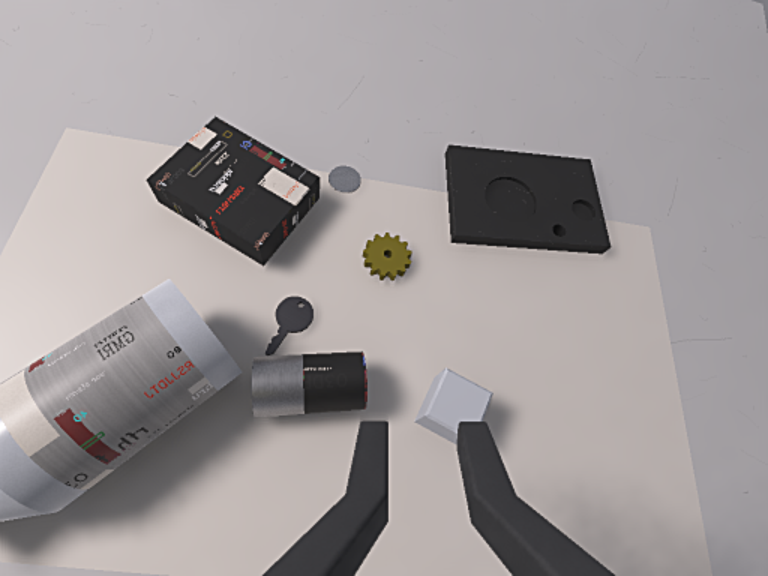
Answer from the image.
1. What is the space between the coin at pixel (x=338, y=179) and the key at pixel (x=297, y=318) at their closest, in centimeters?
9
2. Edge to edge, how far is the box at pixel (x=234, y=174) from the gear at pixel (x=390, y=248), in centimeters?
5
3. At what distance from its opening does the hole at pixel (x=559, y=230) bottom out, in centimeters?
1
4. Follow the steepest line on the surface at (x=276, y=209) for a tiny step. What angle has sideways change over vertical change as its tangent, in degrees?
90
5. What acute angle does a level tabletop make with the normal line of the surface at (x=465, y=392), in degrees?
90
